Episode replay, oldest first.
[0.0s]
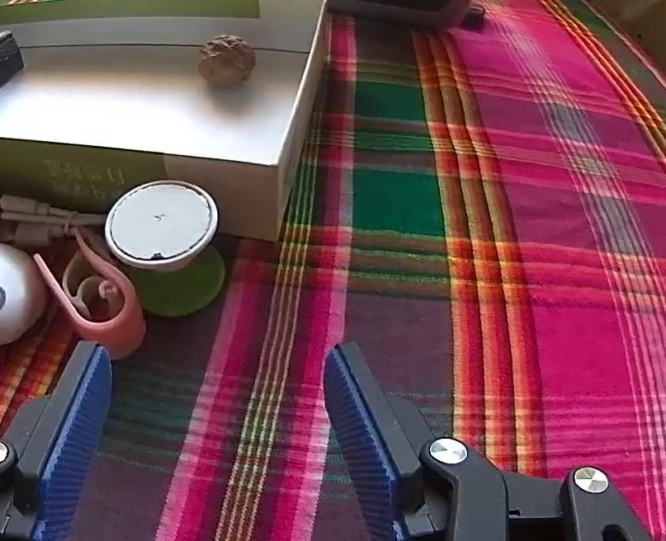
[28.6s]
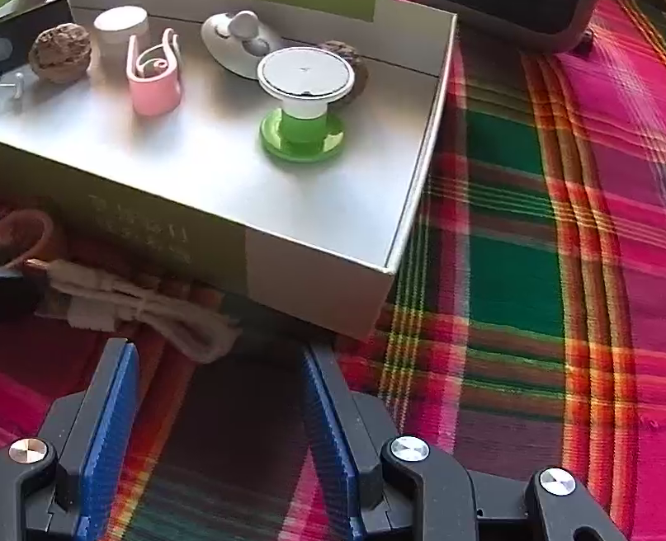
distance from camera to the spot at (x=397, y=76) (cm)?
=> 22.3
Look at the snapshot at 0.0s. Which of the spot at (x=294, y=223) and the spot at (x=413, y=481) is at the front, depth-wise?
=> spot at (x=413, y=481)
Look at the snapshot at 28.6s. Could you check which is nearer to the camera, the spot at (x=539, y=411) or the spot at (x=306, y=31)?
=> spot at (x=539, y=411)
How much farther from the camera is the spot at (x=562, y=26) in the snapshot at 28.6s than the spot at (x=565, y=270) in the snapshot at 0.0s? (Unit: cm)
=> 5.2
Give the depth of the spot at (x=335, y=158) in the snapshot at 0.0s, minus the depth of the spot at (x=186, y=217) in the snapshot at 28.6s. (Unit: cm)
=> 9.0
